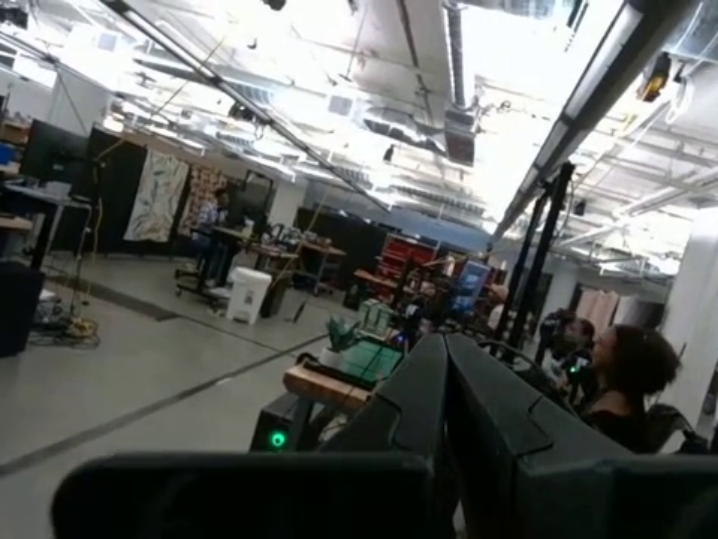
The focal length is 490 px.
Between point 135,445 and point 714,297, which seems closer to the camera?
point 135,445

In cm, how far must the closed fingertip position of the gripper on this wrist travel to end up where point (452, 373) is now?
2.3

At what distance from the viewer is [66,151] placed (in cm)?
437.0

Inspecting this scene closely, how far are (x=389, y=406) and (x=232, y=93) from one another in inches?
240.37

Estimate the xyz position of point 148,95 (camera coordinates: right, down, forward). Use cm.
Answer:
(-243.6, -203.6, 589.4)

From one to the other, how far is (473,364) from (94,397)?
141.00 inches

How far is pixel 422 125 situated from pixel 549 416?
554.2 centimetres

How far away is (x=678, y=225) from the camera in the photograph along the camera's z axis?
4.761 meters

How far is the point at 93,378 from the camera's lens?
3.413 metres

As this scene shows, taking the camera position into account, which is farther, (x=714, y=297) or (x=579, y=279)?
(x=579, y=279)

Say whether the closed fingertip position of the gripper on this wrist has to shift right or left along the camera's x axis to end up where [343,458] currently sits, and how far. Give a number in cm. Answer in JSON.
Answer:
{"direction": "left", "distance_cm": 2.2}

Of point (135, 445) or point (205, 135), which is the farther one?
point (205, 135)

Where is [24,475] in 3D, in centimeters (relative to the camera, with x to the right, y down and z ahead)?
(-148.3, 91.9, 228.1)

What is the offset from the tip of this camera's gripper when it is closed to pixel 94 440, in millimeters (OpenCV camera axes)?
(-1408, 887, 2566)

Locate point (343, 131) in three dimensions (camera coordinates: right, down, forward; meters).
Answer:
(-0.168, -1.615, 5.714)

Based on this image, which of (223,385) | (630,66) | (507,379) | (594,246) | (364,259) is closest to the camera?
(507,379)

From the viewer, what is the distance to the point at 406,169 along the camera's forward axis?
5.614 meters

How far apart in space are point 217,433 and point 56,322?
1807 millimetres

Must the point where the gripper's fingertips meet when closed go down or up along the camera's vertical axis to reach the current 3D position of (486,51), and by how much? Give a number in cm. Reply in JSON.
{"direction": "up", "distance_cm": 160.2}

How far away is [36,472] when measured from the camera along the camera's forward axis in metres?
2.323

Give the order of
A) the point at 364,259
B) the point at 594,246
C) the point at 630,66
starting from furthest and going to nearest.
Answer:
the point at 364,259, the point at 594,246, the point at 630,66

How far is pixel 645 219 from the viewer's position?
4.867 meters

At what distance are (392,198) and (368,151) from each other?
0.615 metres

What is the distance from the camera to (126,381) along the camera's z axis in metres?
3.494

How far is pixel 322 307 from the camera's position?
6.146 m

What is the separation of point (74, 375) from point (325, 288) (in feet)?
10.329

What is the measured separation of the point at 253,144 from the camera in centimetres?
598.1
